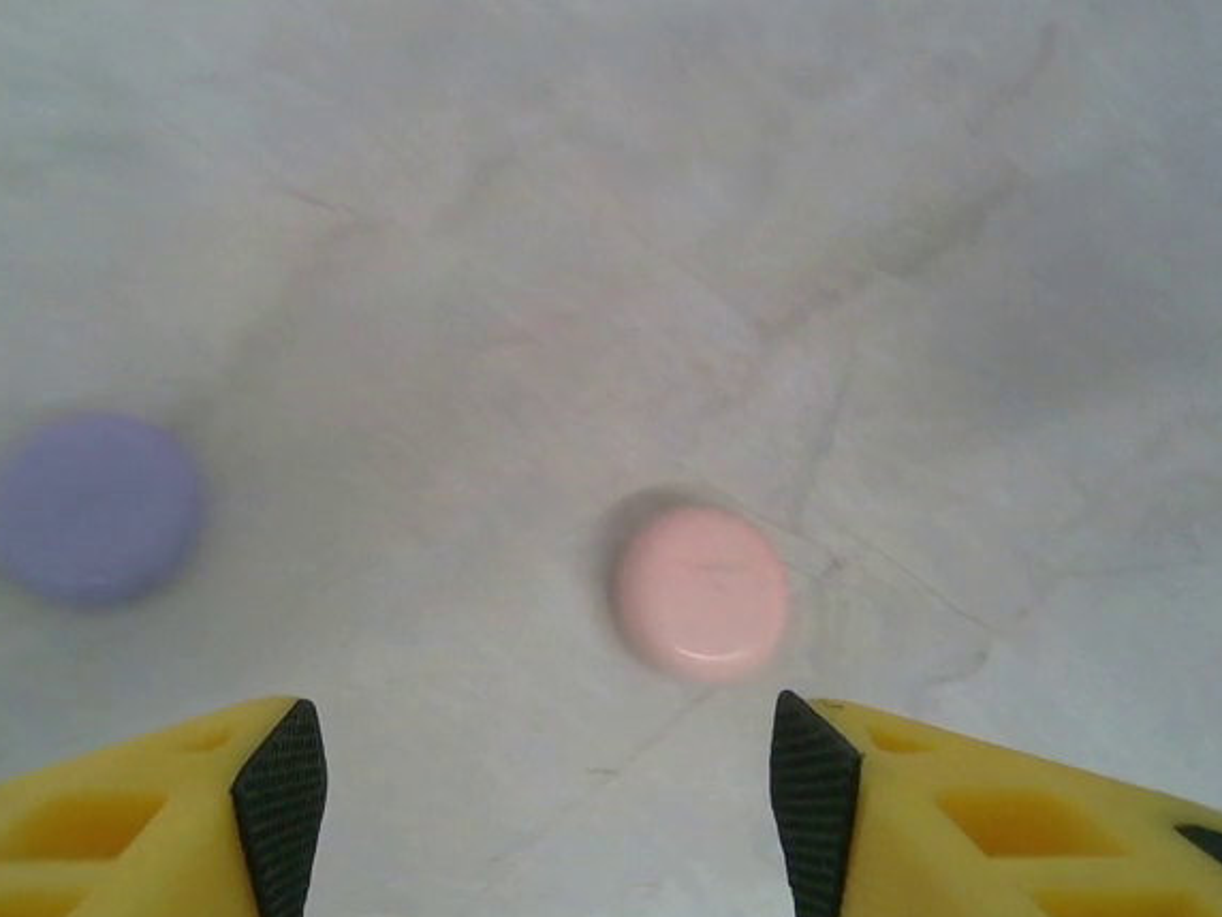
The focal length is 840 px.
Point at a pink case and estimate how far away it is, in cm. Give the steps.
Location: (703, 591)
Endpoints: (622, 553), (780, 633)
Apparent size = sqrt((780 - 622)^2 + (633 - 553)^2) = 177 px
Real size: about 5.0 cm
Depth = focal length * real size / apparent size = 840 * 5.0 / 177 = 23.7 cm
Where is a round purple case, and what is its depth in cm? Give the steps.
Location: (95, 507)
Endpoints: (96, 413), (96, 605)
Apparent size = 605 - 413 = 192 px
Real size: about 4.8 cm
Depth = focal length * real size / apparent size = 840 * 4.8 / 192 = 21.0 cm
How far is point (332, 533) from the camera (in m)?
0.233
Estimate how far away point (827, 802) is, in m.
0.076
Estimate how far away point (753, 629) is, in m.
0.236
